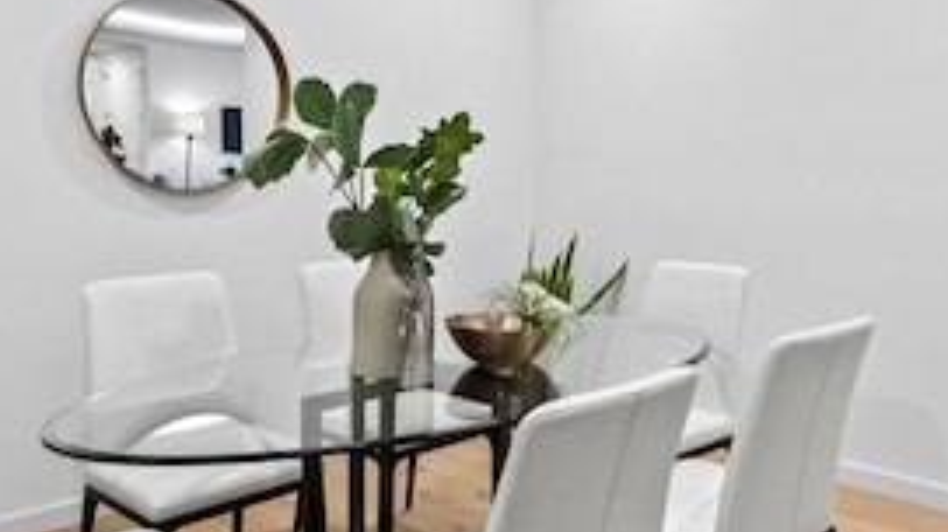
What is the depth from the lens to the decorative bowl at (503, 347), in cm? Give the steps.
Edge pixels: (444, 322), (540, 352)
Actual span across the line of sight ≈ 25.2 cm
Span in the image = sqrt((540 - 444)^2 + (352 - 322)^2) = 101 px
Focal length ≈ 960 px
Distance = focal length * actual span / span in the image = 960 * 25.2 / 101 = 239.5 cm
